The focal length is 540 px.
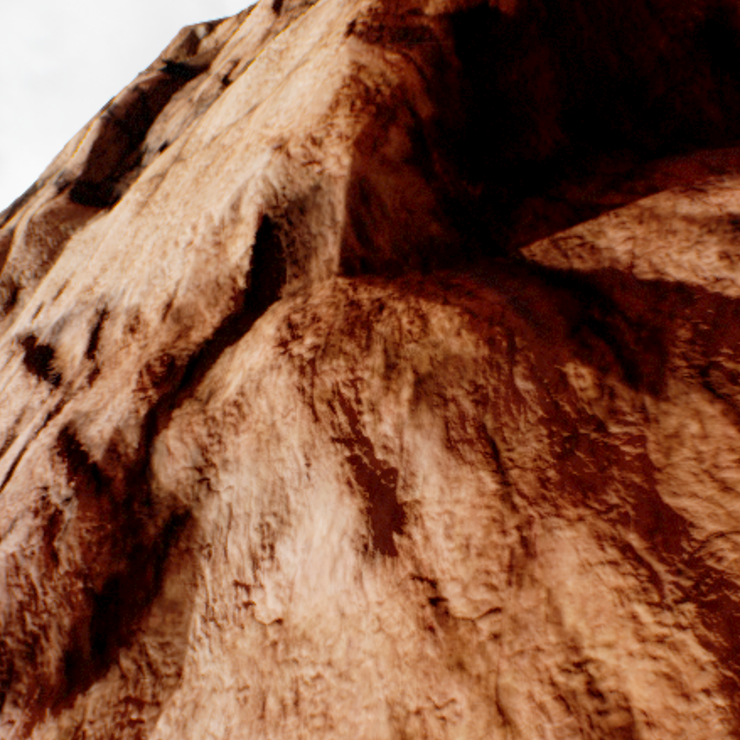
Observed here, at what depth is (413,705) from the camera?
6.18 feet

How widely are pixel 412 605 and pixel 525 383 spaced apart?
1.12 metres

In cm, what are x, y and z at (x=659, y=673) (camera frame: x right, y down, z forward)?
(89, 93, 152)

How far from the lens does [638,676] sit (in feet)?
5.08

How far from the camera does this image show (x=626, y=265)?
2880mm

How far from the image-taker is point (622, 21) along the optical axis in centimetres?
407

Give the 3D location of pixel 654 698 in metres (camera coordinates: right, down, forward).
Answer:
(0.85, 0.98, 1.48)

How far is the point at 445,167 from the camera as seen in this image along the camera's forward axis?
3.78m

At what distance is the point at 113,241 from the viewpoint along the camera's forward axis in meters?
5.93

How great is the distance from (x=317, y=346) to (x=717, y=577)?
7.07 feet

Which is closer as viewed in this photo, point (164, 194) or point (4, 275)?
point (164, 194)

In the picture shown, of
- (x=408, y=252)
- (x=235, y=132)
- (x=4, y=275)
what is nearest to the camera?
(x=408, y=252)

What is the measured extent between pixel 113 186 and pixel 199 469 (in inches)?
246

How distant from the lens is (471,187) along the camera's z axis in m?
3.75

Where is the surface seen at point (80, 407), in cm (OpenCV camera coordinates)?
(-217, 30, 415)

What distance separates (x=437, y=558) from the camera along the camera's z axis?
7.21 ft

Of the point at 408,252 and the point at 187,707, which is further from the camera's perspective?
the point at 408,252

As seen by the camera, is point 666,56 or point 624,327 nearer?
point 624,327

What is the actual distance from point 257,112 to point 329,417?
3.34 meters

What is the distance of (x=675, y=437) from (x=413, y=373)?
1202 millimetres

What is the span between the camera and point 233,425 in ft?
10.7

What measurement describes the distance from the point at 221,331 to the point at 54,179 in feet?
22.7

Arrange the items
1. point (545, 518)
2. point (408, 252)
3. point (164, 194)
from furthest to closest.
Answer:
1. point (164, 194)
2. point (408, 252)
3. point (545, 518)
